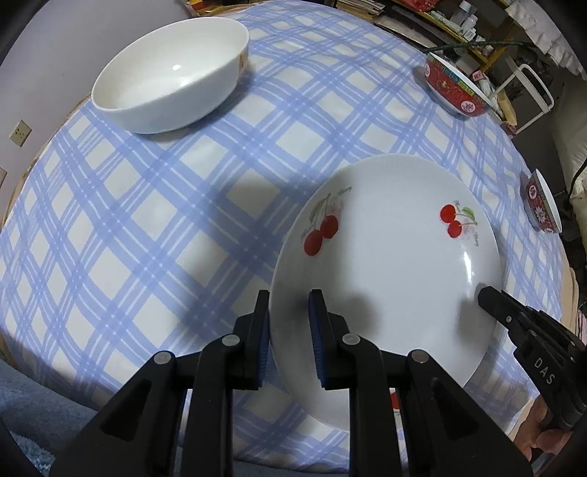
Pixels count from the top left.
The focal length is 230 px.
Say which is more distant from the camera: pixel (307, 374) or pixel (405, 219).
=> Pixel (405, 219).
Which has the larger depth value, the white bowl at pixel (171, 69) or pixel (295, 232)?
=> The white bowl at pixel (171, 69).
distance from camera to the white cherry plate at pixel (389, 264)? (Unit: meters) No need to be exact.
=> 0.16 m.
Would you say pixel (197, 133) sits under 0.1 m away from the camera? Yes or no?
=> No.
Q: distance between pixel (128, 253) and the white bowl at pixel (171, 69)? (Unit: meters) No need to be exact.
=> 0.18 m.
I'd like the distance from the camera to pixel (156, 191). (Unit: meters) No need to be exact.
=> 0.15 m.
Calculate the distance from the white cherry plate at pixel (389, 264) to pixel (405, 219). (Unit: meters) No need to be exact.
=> 0.04 m.
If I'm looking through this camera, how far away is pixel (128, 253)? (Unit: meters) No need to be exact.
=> 0.13 m.
